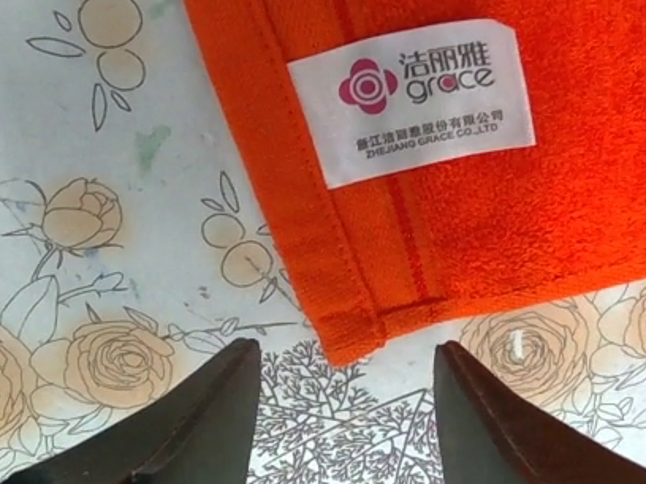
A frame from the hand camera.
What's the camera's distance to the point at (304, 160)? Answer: 6.1 in
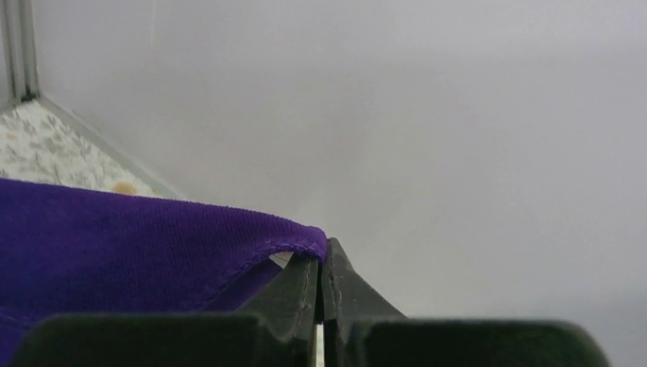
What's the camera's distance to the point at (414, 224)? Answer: 21.8 in
